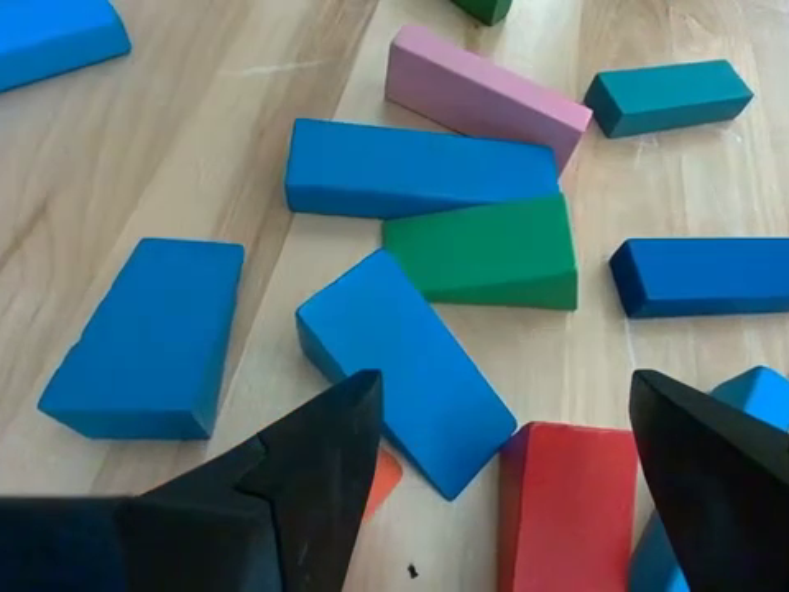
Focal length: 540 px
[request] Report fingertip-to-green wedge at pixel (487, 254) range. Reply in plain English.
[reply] Distance from the claw tips to the green wedge at pixel (487, 254) is estimated at 6.2cm.
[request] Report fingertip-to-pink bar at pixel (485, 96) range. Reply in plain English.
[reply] Distance from the claw tips to the pink bar at pixel (485, 96) is estimated at 11.6cm.
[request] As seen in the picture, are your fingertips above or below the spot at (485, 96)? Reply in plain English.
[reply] In the picture, the fingertips are below the spot at (485, 96).
